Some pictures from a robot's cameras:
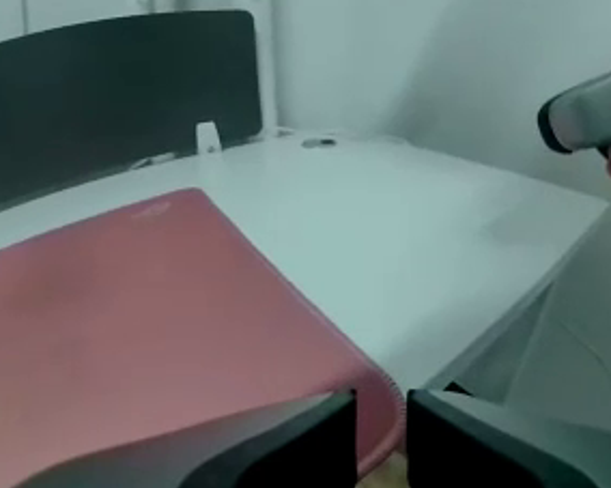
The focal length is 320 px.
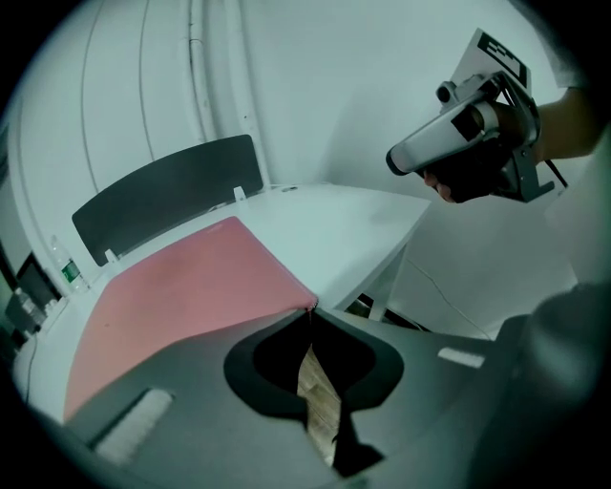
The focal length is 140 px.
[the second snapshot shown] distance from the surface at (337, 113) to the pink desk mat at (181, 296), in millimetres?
704
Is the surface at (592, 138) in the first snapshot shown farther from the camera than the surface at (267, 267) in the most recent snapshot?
no
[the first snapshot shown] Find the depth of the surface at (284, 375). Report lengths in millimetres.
163
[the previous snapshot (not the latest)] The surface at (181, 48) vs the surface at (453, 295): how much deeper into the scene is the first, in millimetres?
306
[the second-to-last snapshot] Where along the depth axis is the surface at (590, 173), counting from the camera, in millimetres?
363
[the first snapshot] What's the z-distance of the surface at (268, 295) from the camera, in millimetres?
223
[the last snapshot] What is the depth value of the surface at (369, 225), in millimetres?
235
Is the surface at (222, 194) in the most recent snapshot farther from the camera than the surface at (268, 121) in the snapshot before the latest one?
no
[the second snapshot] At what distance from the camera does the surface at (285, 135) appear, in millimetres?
659
